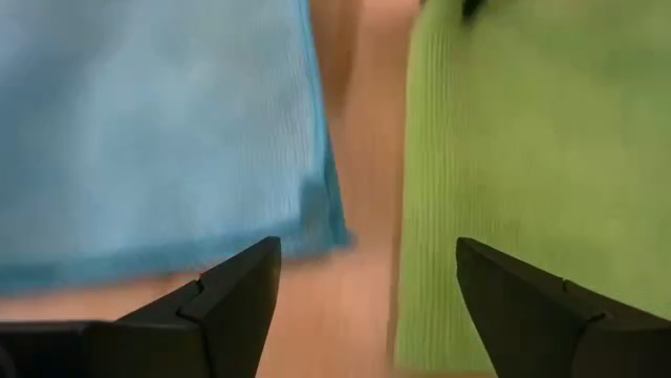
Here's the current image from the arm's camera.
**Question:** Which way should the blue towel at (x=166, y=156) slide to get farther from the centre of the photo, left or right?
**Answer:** Left.

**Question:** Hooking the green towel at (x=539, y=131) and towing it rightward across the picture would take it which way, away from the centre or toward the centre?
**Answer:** Away from the centre.

